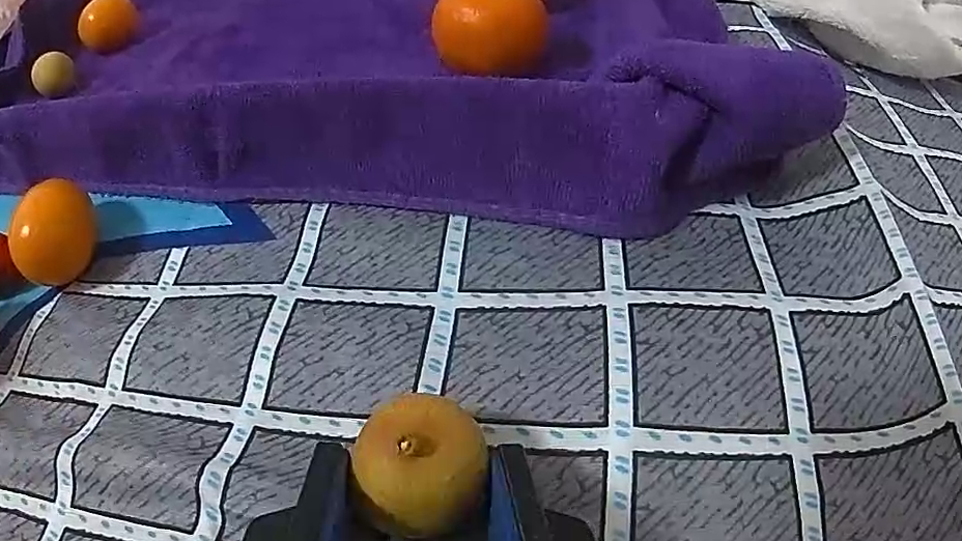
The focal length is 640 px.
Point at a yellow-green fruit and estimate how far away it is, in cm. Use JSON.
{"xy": [419, 449], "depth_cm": 11.1}
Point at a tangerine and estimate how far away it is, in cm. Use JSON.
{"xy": [488, 24], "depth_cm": 20.1}
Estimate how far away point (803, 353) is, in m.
0.132
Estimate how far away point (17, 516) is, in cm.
13.0
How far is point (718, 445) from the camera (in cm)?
12.3
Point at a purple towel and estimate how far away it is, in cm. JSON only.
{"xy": [333, 61], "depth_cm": 24.9}
